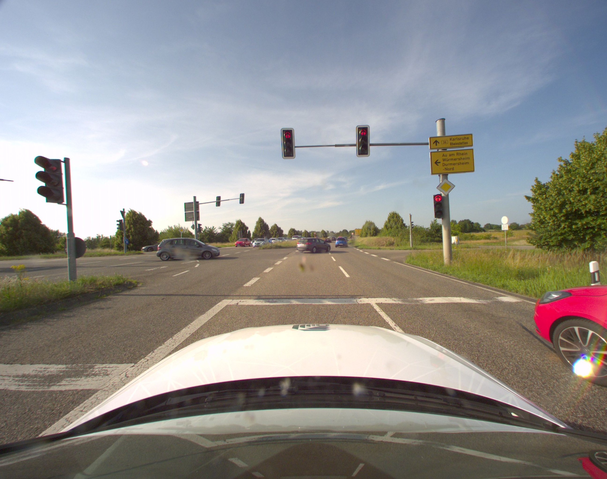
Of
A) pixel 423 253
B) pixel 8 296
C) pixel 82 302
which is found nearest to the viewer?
pixel 8 296

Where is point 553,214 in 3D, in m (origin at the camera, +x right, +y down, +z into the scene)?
(14.14, -1.36, 13.09)

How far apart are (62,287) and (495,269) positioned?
1294 centimetres

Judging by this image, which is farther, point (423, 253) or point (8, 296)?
point (423, 253)

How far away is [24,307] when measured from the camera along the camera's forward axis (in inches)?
183

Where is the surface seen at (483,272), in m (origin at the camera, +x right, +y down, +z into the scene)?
(6.42, 1.23, 8.30)

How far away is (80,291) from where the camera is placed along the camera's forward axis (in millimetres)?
5684

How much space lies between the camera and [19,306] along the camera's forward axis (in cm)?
455

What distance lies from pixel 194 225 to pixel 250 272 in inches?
994

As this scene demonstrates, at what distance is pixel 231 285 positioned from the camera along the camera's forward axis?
7412 mm

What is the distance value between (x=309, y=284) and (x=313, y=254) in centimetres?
1275

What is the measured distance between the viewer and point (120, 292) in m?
6.62

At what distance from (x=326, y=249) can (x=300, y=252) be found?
2862mm

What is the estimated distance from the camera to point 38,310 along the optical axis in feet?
15.5

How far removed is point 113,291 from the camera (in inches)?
256

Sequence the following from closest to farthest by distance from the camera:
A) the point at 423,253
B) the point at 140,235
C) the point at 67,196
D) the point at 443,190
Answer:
the point at 67,196
the point at 443,190
the point at 423,253
the point at 140,235

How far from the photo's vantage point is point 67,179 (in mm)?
6285

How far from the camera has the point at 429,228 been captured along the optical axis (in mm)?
32194

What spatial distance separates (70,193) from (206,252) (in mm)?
10711

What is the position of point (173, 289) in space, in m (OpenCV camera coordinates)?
(-4.08, 1.54, 6.90)

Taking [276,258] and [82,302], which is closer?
[82,302]

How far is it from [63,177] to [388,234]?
3487cm

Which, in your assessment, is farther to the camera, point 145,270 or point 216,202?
point 216,202
